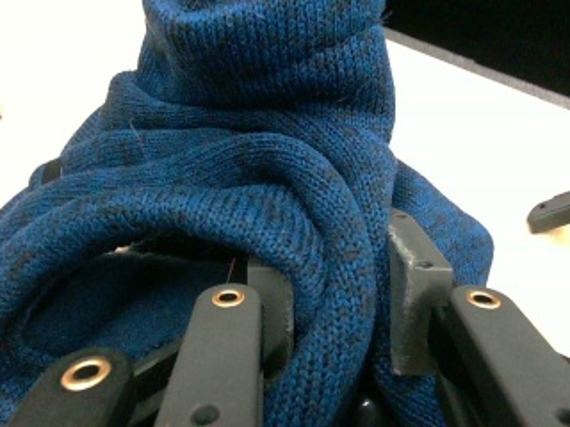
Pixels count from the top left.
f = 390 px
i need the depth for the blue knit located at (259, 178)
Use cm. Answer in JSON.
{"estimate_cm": 9.3}
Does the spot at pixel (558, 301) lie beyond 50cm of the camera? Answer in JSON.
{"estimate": false}
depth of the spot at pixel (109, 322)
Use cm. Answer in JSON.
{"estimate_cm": 9.7}
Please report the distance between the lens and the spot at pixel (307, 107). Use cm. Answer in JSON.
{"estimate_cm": 9.8}
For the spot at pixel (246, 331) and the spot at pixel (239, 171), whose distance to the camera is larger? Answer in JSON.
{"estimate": "spot at pixel (239, 171)"}
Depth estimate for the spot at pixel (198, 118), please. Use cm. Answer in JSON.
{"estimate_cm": 10.7}
